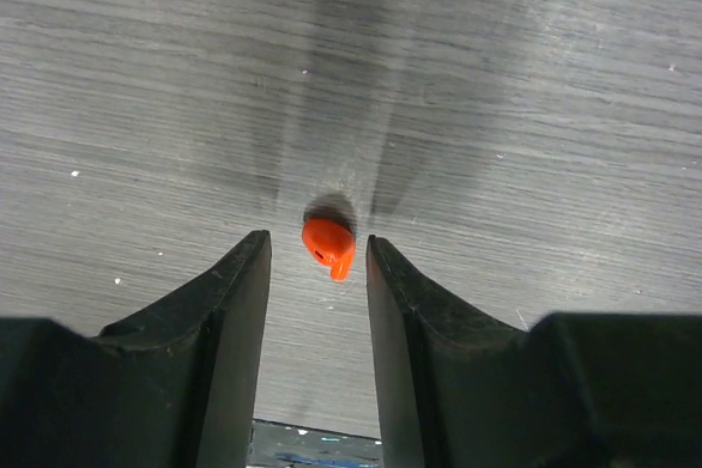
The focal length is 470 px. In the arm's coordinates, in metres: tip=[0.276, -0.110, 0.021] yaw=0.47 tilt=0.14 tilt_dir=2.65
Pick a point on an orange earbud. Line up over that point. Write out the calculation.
Orange earbud: at (328, 241)
Spot straight below the gripper: (316, 234)
Gap right in the image ≈ 0.004 m
Gap up in the image ≈ -0.001 m
Image right, in the arm's axes = (cos(yaw), sin(yaw)) = (cos(0.47), sin(0.47)) = (0.892, 0.453)
Image up, in the arm's axes = (-sin(yaw), cos(yaw)) = (-0.453, 0.892)
Move = gap right × image right + gap up × image up = 0.004 × (0.892, 0.453) + (-0.001) × (-0.453, 0.892) = (0.004, 0.001) m
New position = tip + move = (0.276, -0.110) + (0.004, 0.001) = (0.280, -0.109) m
Distance to move = √(0.004² + 0.001²) = 0.004 m
Lined up to begin with (within 0.02 m)? 0.004 < 0.02, so yes
